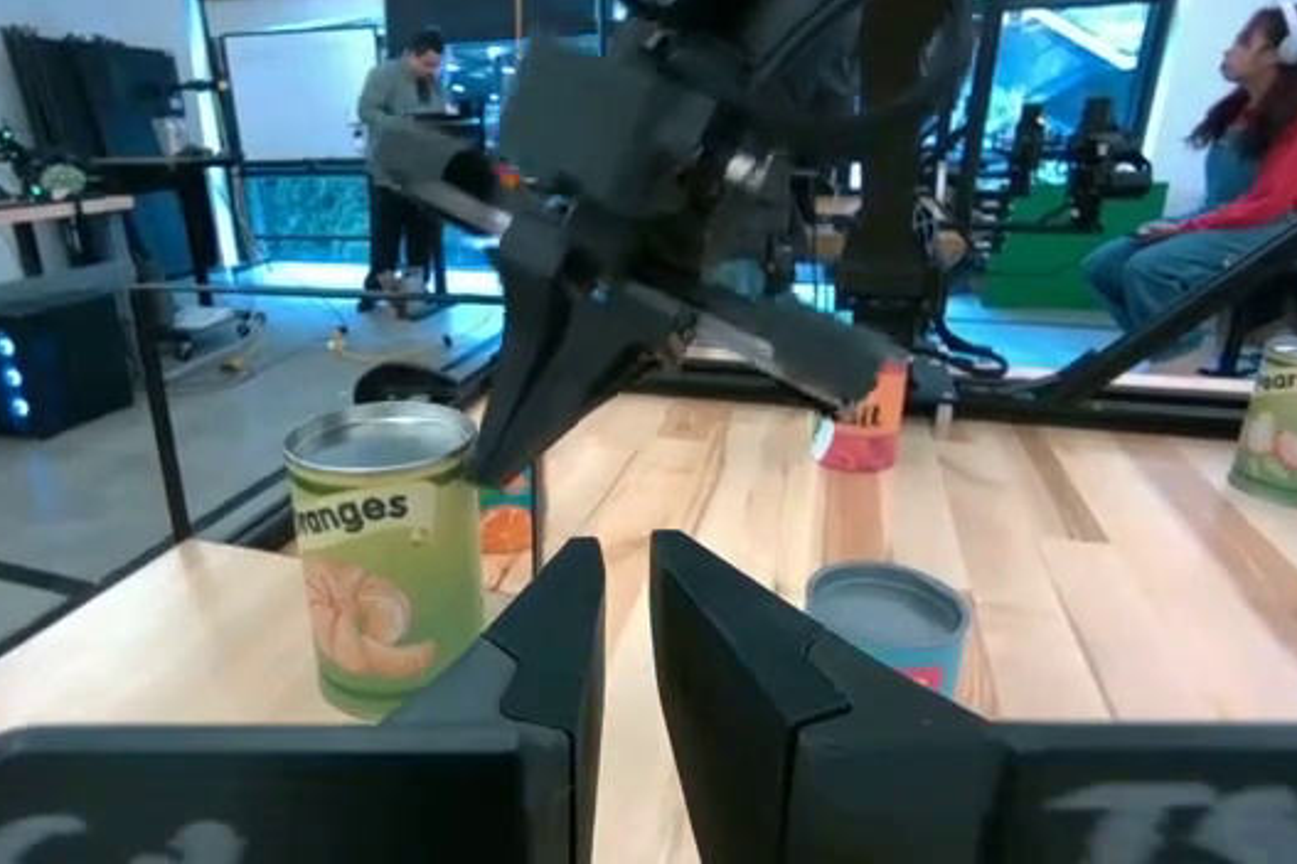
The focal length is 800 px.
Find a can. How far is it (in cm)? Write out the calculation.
Location: (377, 456)
Edges: (303, 563), (477, 556)
Size in pixels = sqrt((477 - 303)^2 + (563 - 556)^2) = 174 px
Actual size: about 5.9 cm
Depth = focal length * actual size / size in pixels = 800 * 5.9 / 174 = 27.1 cm
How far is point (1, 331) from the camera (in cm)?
309.3
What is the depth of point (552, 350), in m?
0.261
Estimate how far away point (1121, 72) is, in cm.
372.2
